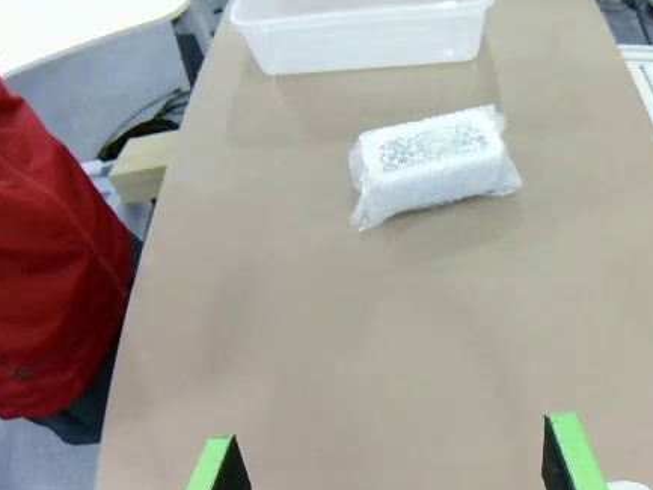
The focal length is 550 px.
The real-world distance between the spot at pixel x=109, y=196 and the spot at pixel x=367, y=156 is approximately 1536 mm.
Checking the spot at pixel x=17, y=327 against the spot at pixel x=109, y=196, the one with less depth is the spot at pixel x=17, y=327.
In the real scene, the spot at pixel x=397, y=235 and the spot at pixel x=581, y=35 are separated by 425 mm, point to point.
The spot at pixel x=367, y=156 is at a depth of 535 mm.
